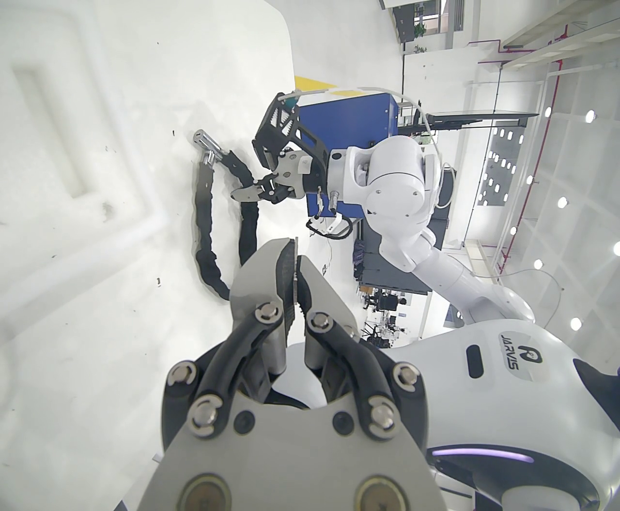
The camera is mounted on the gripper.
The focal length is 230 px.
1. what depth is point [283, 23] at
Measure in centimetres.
48.6
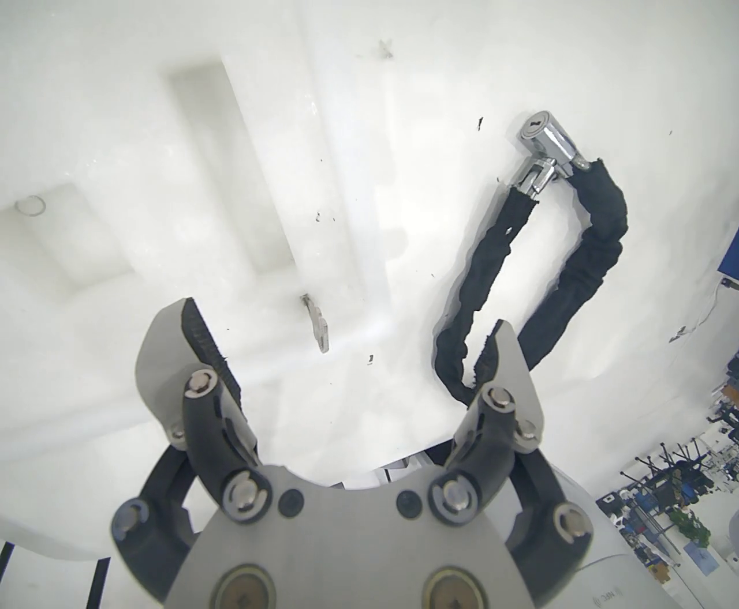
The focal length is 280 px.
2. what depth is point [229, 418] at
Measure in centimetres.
8.1
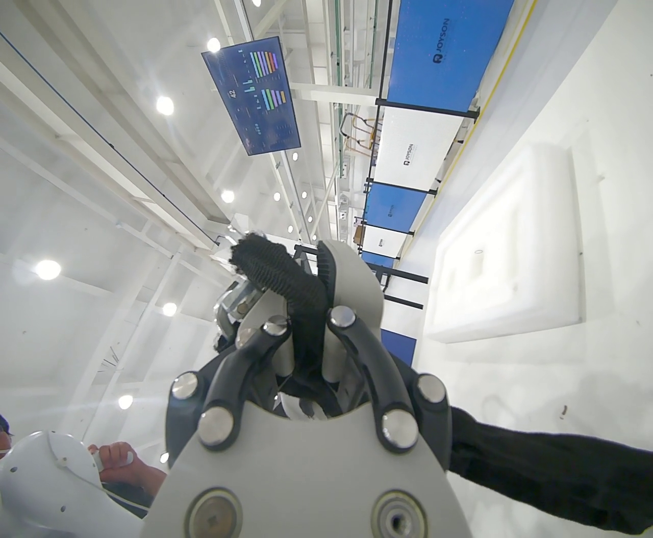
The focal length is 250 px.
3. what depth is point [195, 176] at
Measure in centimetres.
395.7
